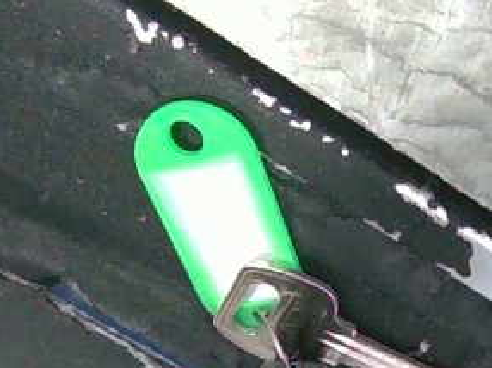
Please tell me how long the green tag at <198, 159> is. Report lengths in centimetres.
3.0 cm
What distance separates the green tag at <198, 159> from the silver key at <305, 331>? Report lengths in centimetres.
3.8 cm
